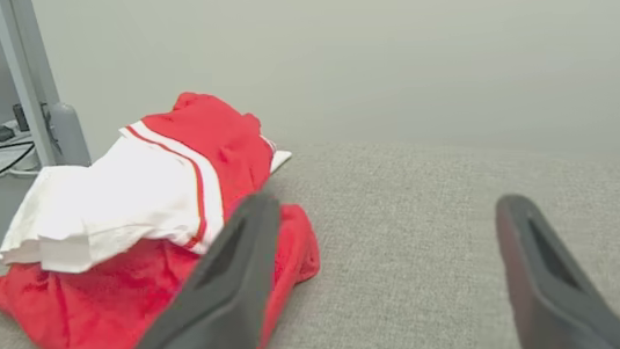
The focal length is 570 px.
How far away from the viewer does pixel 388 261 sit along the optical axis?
1.004ft

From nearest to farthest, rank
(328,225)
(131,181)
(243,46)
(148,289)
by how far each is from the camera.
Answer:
(148,289), (131,181), (328,225), (243,46)

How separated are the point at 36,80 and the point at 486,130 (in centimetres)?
71.1

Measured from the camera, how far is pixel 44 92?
0.964 m

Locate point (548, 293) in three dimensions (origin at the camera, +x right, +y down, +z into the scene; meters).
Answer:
(0.034, 0.017, 0.077)

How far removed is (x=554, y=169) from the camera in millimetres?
387

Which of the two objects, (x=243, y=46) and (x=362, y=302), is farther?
(x=243, y=46)

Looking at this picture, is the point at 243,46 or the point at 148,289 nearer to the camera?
the point at 148,289

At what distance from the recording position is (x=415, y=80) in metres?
0.726

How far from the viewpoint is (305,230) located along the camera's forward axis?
0.310 meters

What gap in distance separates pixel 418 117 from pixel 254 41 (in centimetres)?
24.3

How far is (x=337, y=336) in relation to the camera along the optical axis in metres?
0.262

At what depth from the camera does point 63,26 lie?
34.55 inches

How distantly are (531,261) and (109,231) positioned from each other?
211 millimetres

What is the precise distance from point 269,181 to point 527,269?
13.50 inches

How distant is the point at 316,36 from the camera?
746 millimetres

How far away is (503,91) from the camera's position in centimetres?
68.9

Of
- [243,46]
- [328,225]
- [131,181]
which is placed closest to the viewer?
[131,181]

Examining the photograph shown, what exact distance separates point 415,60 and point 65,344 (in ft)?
1.815

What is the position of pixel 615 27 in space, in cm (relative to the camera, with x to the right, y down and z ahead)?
(35.1, -17.0, 60.7)

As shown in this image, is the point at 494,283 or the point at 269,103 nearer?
the point at 494,283

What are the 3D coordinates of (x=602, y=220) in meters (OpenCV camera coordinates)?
(0.174, 0.028, 0.317)

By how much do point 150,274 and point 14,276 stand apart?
7.8 cm
